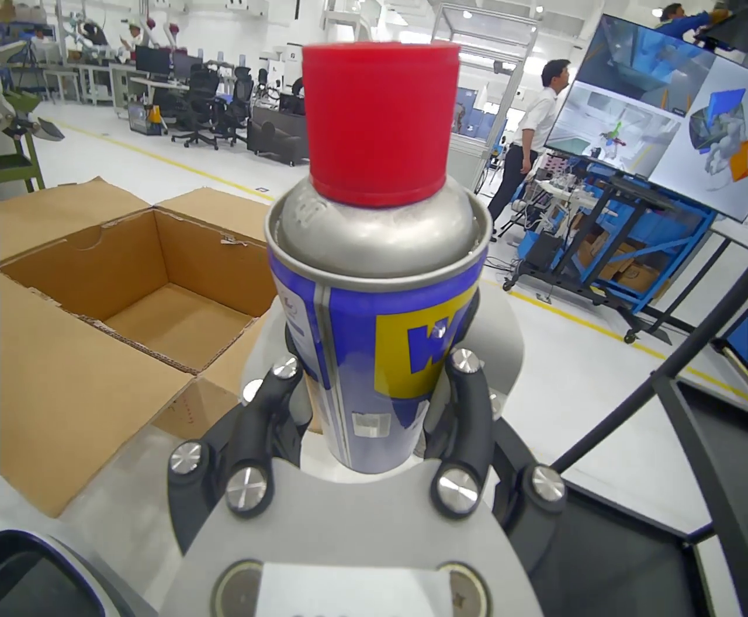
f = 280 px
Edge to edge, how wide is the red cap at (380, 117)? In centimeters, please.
Somewhere near 3.3 cm.
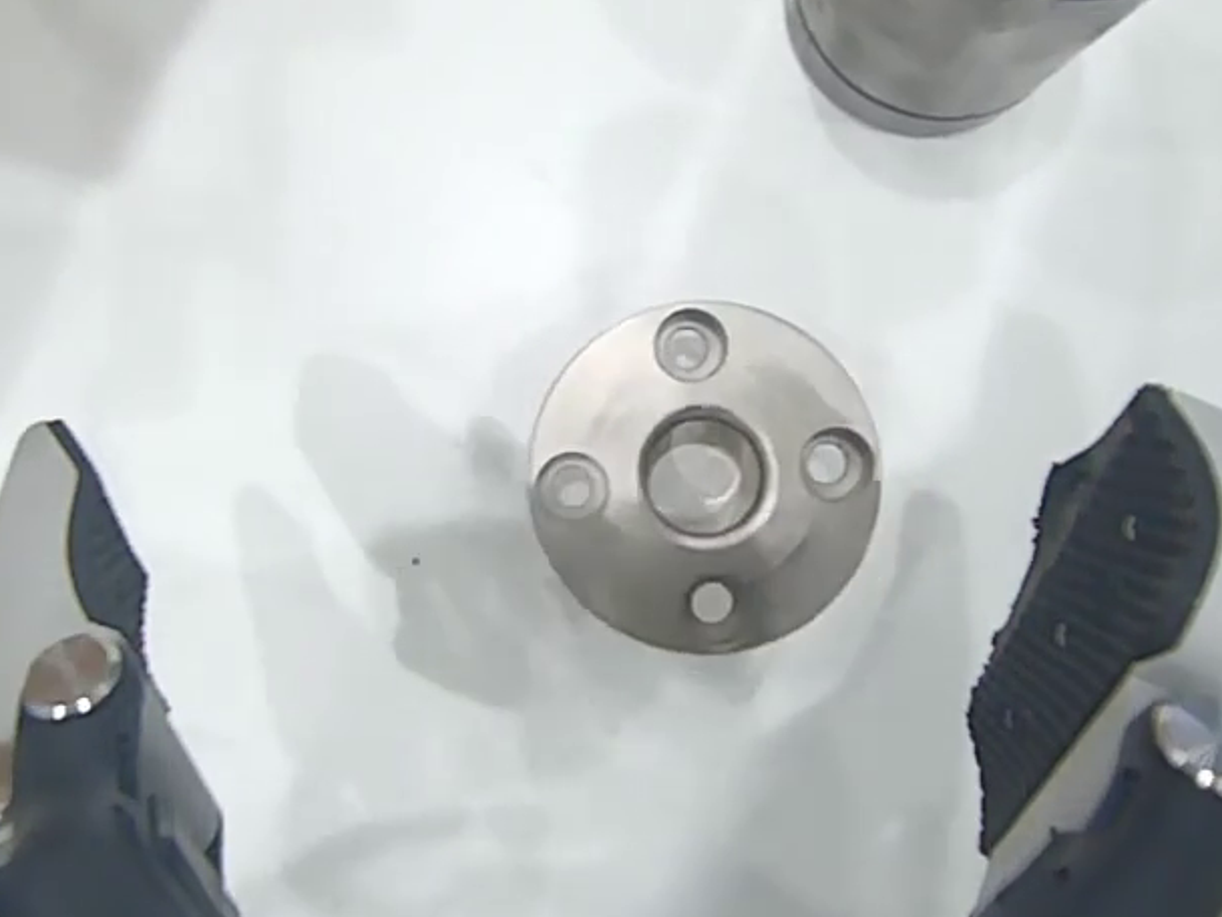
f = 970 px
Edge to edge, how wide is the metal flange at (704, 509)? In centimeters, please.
Somewhere near 5.6 cm.
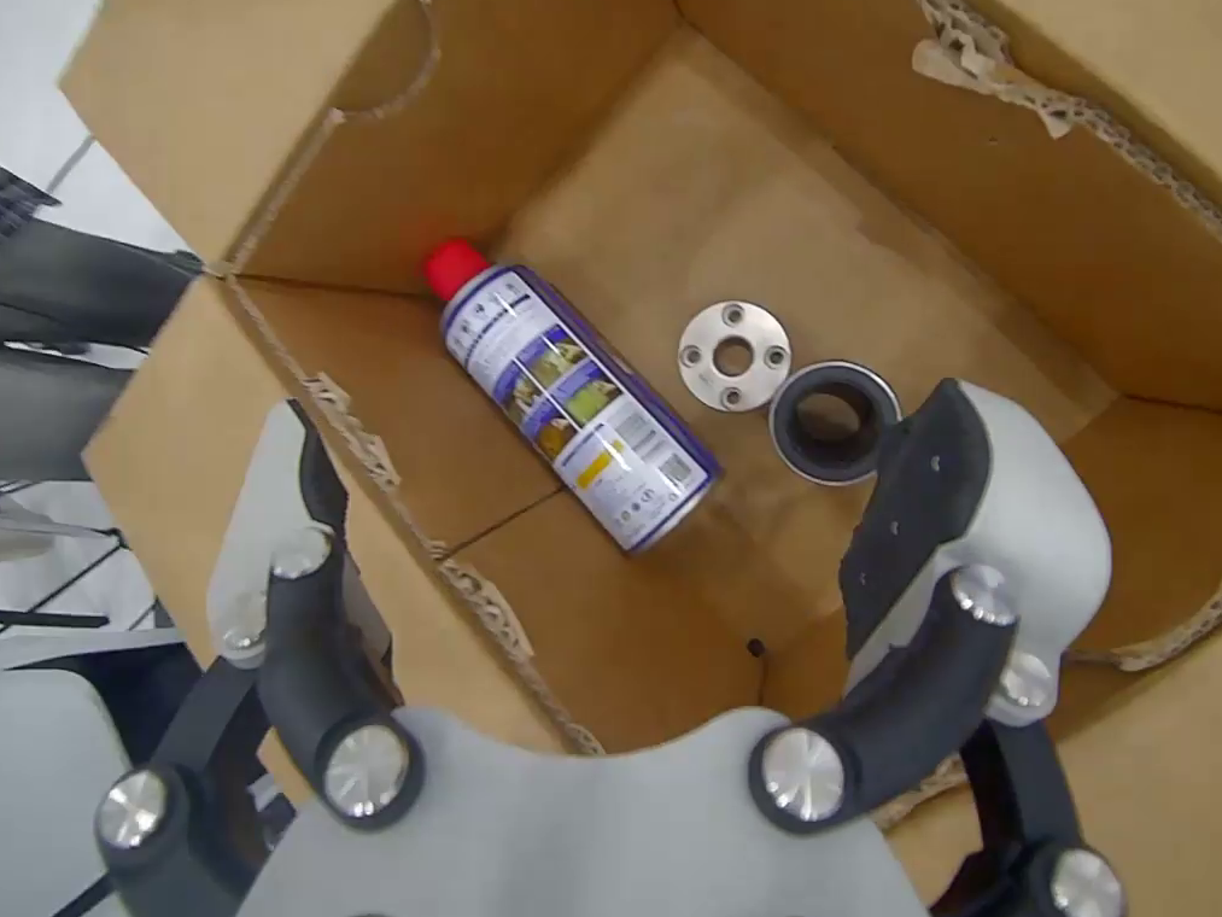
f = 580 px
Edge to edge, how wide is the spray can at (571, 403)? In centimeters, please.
Somewhere near 6.0 cm.
